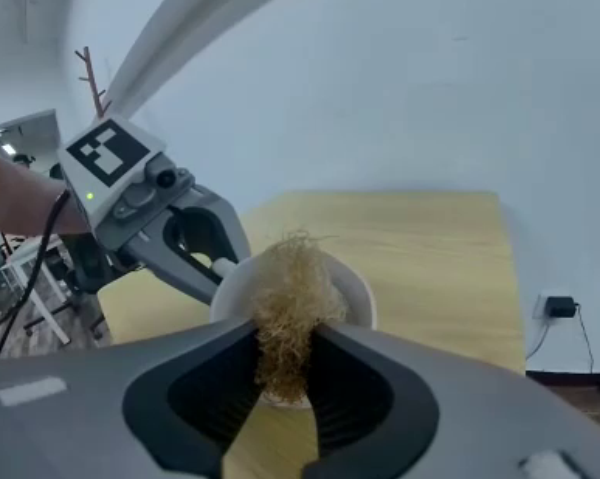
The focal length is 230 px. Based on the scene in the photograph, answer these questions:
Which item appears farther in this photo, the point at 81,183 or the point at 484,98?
the point at 484,98

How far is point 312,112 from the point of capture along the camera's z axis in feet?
1.888

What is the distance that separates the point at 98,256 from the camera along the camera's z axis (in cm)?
109.8

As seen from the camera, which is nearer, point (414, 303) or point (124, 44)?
point (414, 303)

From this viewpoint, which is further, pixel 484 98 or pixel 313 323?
pixel 484 98

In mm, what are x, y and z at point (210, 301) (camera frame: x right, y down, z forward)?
(-69, 49, 174)

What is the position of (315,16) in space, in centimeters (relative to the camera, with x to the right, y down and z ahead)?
(4.6, -54.3, 42.1)

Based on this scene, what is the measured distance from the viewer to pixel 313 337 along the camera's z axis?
93 mm

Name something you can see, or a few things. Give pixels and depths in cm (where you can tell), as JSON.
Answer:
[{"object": "cup", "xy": [352, 295]}, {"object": "scrubber", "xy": [293, 292], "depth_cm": 9.6}]

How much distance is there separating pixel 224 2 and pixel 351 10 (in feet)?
1.473

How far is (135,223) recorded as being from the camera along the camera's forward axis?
0.166 m

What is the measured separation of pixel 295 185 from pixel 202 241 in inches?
21.61

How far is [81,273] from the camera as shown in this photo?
102.5 cm

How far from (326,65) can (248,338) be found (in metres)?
0.620

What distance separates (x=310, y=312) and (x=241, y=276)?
0.246ft

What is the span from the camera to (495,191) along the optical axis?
0.432 metres

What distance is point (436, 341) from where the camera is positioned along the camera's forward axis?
195mm

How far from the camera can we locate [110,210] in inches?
6.12
